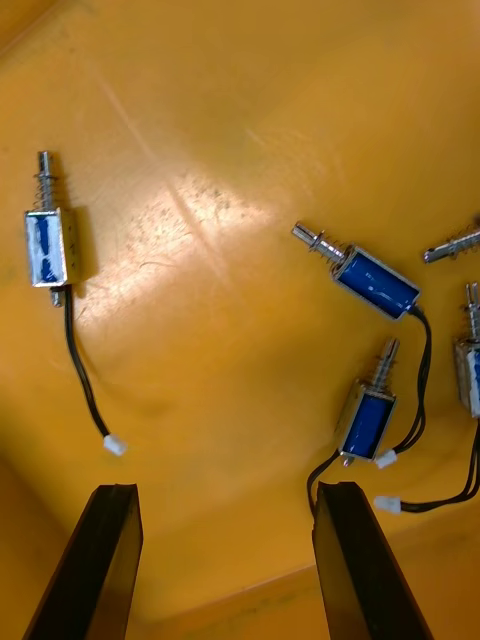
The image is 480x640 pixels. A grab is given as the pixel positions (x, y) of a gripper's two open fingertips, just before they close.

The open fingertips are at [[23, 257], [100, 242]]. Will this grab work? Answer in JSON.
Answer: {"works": true}

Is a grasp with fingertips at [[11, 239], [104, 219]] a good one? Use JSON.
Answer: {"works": true}

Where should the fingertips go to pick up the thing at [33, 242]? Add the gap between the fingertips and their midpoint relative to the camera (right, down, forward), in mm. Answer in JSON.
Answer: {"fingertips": [[16, 232], [102, 229]], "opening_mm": 38, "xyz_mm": [-71, -33, 163]}

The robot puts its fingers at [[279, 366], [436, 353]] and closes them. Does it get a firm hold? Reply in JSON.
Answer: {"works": false, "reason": "slips"}

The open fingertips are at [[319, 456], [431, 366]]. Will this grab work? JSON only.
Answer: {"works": true}

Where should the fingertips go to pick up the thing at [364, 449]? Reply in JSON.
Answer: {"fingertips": [[311, 406], [419, 405]]}

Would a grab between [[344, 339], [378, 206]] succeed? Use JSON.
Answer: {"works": true}

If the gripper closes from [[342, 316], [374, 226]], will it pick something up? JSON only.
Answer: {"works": true}

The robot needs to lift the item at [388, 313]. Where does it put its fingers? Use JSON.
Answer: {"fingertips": [[335, 314], [397, 234]]}

